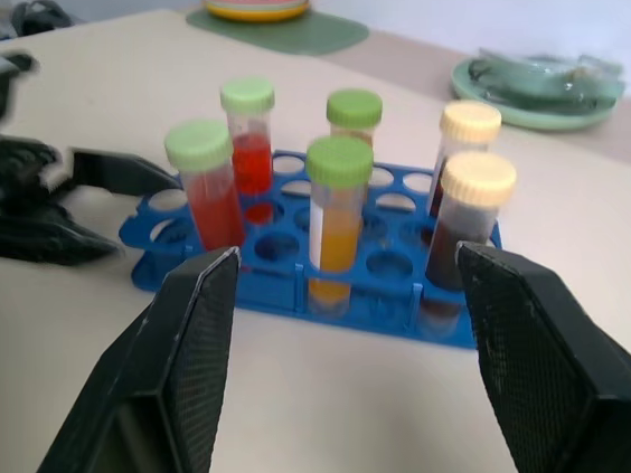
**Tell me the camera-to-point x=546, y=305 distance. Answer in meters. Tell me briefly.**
It's about 0.069 meters away.

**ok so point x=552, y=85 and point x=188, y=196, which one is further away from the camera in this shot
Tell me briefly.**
point x=552, y=85

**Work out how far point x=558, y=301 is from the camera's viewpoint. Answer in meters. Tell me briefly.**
Maybe 0.070 meters.

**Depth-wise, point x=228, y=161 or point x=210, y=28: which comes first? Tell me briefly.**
I'd say point x=228, y=161.

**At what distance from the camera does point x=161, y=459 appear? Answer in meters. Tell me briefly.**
It's 0.063 meters away.

